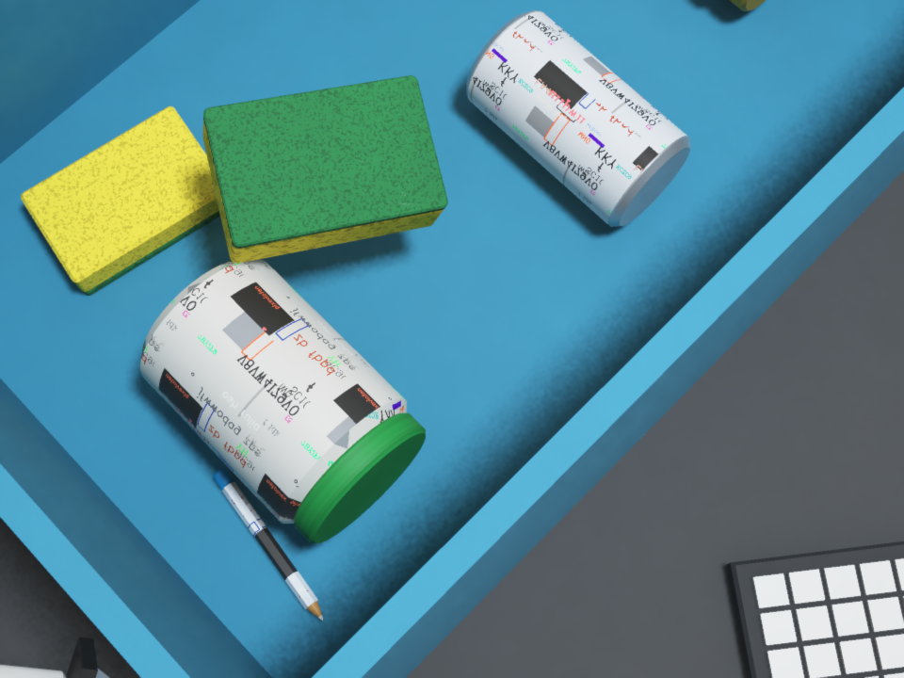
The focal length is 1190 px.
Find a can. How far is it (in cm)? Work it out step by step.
Position in the image: (576, 118)
Edges: (490, 39), (661, 192)
Size in the image = sqrt((661 - 490)**2 + (192 - 39)**2) = 229 px
True size ~ 13.0 cm
Depth = focal length * true size / size in the image = 1190 * 13.0 / 229 = 67.6 cm
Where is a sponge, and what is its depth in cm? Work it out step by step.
Position in the image: (323, 168)
Edges: (214, 187), (433, 144)
Size in the image = sqrt((433 - 214)**2 + (187 - 144)**2) = 223 px
True size ~ 11.3 cm
Depth = focal length * true size / size in the image = 1190 * 11.3 / 223 = 60.3 cm
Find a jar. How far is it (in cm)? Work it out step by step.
Position in the image: (281, 397)
Edges: (177, 295), (380, 498)
Size in the image = sqrt((380 - 177)**2 + (498 - 295)**2) = 287 px
True size ~ 15.0 cm
Depth = focal length * true size / size in the image = 1190 * 15.0 / 287 = 62.2 cm
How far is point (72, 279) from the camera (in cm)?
66.9
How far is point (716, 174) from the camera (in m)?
0.710
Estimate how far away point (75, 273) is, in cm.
66.8
